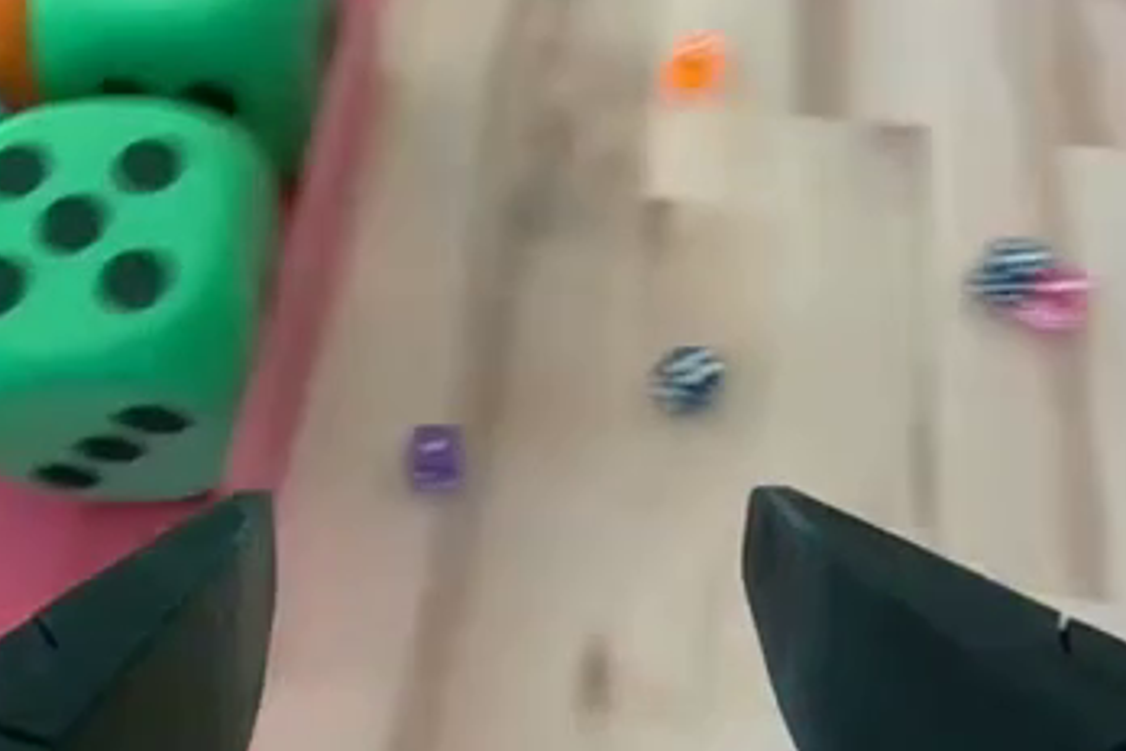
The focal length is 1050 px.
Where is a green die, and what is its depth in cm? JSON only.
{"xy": [101, 215], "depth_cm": 24.4}
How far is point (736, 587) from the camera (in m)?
0.273
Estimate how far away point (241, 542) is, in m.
0.090
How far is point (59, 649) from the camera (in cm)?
6.9
